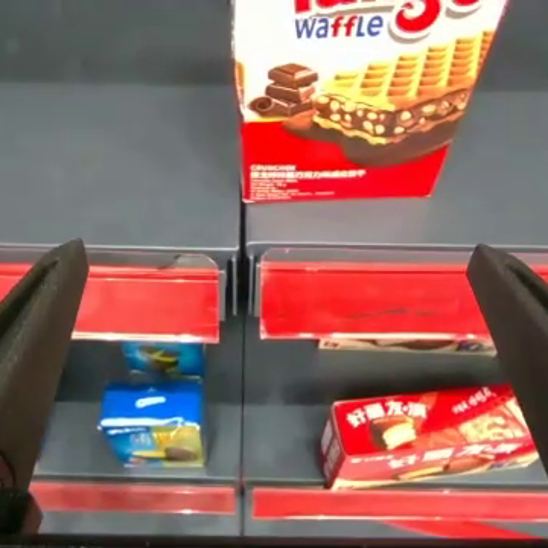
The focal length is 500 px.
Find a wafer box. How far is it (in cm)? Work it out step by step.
Pixel: (363, 92)
Edge pixels: (238, 101), (469, 101)
Size in the image = 469 - 238 = 231 px
Actual size ≈ 9.7 cm
Distance = focal length × actual size / size in the image = 500 × 9.7 / 231 = 21.0 cm
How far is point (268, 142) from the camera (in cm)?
22.0
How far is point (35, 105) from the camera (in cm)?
30.3
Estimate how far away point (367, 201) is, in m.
0.249
